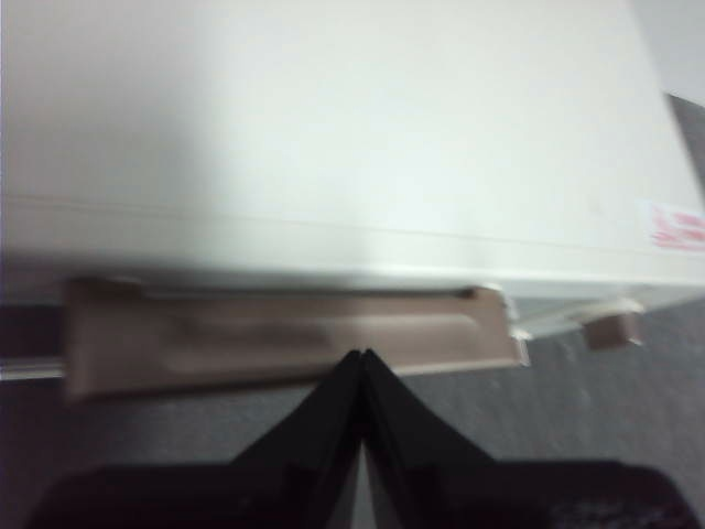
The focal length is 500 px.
If a function returns true when its first argument is nearer the camera, does `check(the handle near (x=288, y=345), the red-printed label near (x=674, y=226))` return true?
=> Yes.
Scanning upward from the bottom edge of the image, which of the red-printed label near (x=674, y=226) or the handle near (x=288, y=345) do you hit last?
=> The red-printed label.
For a person facing the camera, which one is on their right, the red-printed label near (x=674, y=226) or the handle near (x=288, y=345)?
=> The handle.
Does nudging the handle near (x=288, y=345) toward the left edge of the picture mean closing in on the red-printed label near (x=674, y=226) sideways?
=> No.
Dragging both straight at the camera, does the red-printed label near (x=674, y=226) reach it before the handle near (x=288, y=345)?
=> No.
